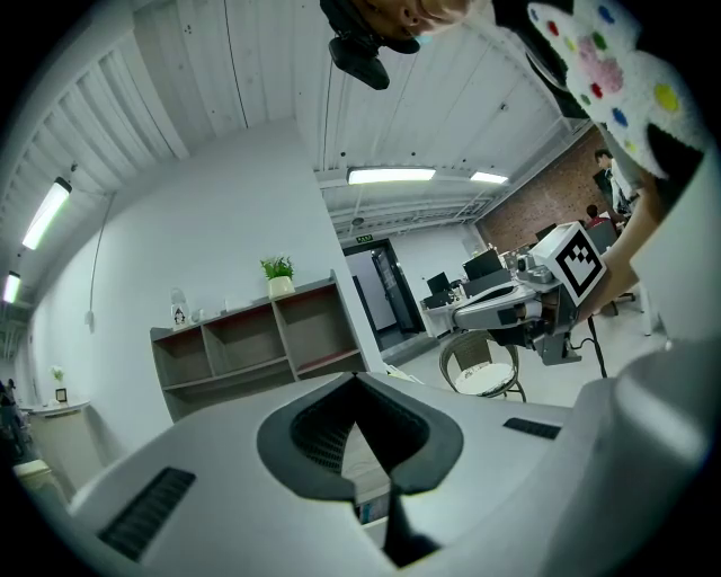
Question: Can you tell if the spot at [384, 140] is closer to the camera than the spot at [428, 323]?
Answer: yes

Question: From this vantage point, how far off is the spot at [439, 337]? (Unit: cm) A rough figure will do. Spell it out.
Answer: three hundred sixty centimetres

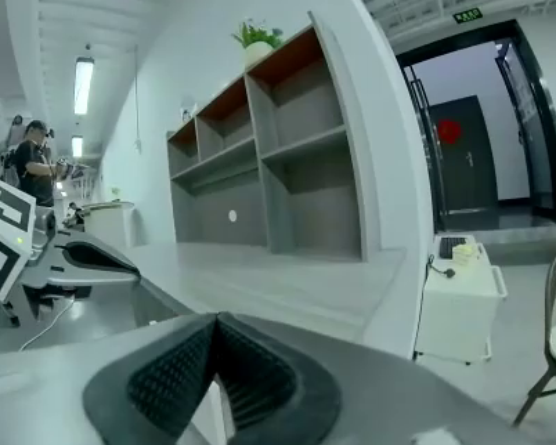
Question: Can you tell if the spot at [54, 260] is closer to the camera than the spot at [76, 68]?
Answer: yes

Question: From this vantage point, how far off is the spot at [90, 225]? (Unit: cm) A rough figure will do. Spell it out.
Answer: one hundred twenty-five centimetres

